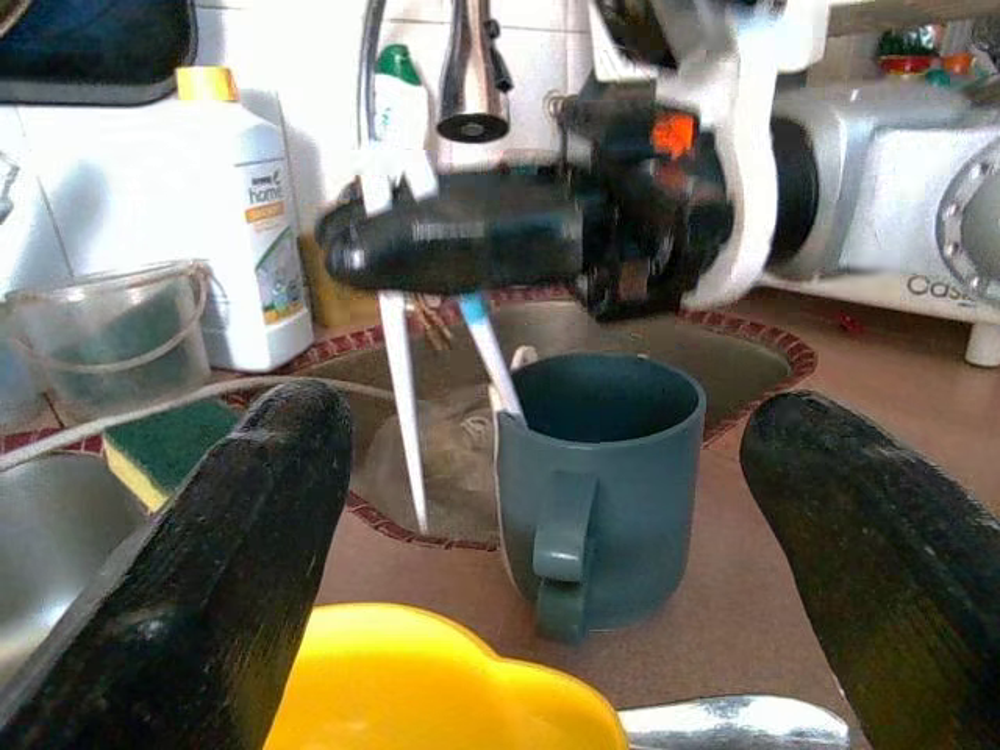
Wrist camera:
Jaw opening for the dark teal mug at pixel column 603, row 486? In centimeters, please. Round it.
about 7 centimeters
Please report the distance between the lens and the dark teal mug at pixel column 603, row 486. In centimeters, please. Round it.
about 21 centimeters
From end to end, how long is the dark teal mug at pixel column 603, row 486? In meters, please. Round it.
about 0.11 meters
